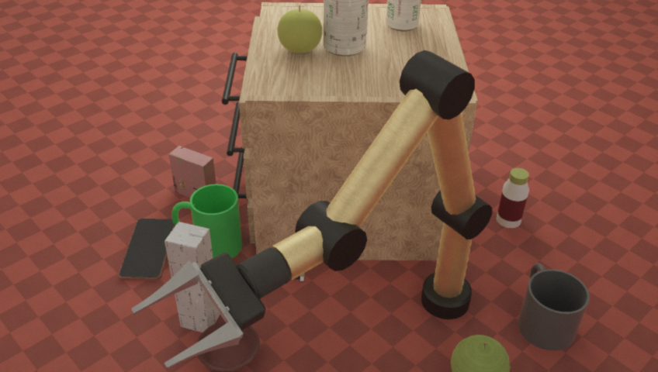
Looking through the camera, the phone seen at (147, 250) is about 1.138 metres away.
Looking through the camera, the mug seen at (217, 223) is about 1.079 metres away.
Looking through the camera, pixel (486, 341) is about 0.926 metres away.
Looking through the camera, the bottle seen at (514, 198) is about 1.164 metres away.
